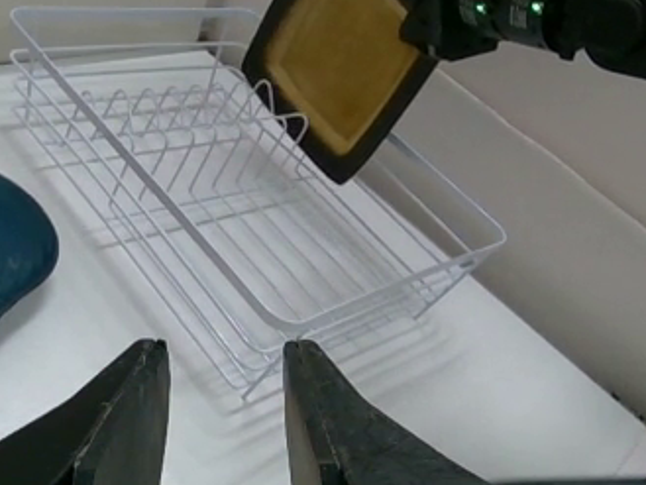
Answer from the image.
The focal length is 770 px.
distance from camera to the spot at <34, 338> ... 0.546 meters
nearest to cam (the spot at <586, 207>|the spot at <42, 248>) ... the spot at <42, 248>
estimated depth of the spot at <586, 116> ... 0.805 meters
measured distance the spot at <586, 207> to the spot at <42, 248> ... 0.552 meters
